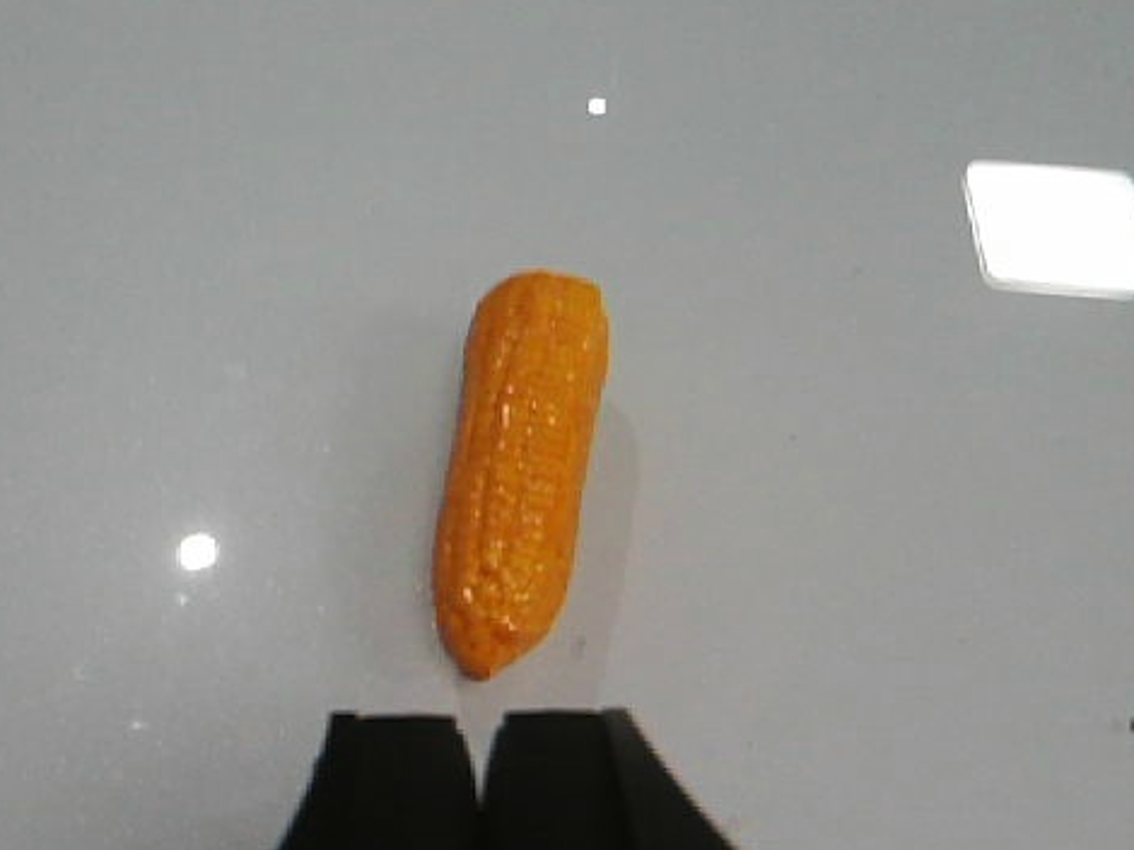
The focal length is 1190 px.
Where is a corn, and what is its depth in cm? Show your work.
Position in the image: (536, 346)
Edge pixels: (449, 465), (583, 486)
Apparent size = sqrt((583 - 449)**2 + (486 - 465)**2) = 136 px
Physical size ~ 3.8 cm
Depth = focal length * physical size / apparent size = 1190 * 3.8 / 136 = 33.2 cm
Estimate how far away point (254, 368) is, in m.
0.395
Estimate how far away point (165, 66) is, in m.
0.488
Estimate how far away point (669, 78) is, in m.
0.493
